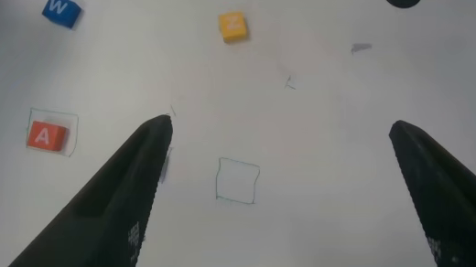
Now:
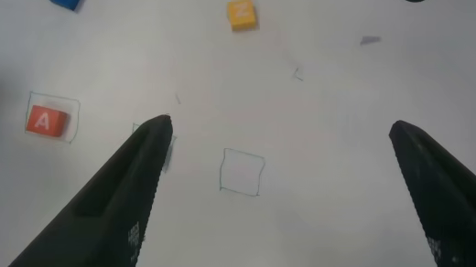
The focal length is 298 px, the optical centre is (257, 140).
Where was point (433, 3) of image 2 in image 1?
[423, 8]
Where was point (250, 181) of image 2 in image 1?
[246, 189]
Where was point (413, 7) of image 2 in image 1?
[403, 13]
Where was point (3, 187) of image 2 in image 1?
[4, 202]
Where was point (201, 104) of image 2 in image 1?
[196, 115]
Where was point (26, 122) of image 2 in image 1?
[26, 137]
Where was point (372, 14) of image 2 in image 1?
[362, 21]
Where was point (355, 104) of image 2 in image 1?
[348, 110]
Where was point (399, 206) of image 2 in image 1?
[396, 210]
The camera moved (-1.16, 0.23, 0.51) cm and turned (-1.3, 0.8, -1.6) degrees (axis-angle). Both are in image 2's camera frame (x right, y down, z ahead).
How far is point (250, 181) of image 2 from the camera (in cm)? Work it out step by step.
Same point in image 1: (246, 189)
Lens distortion: small
Corrected for the turn = (246, 189) rotated by (1.3, -0.8, 1.6) degrees = (241, 182)
Disparity in x = 241 - 250 = -9 px, too small to triangulate
Estimated depth ~ 35.4 cm
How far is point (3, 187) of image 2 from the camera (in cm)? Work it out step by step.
Same point in image 1: (4, 202)
Lens distortion: small
Corrected for the turn = (4, 202) rotated by (1.3, -0.8, 1.6) degrees = (-4, 188)
Disparity in x = -4 - 3 = -7 px, too small to triangulate
Estimated depth ~ 33.0 cm
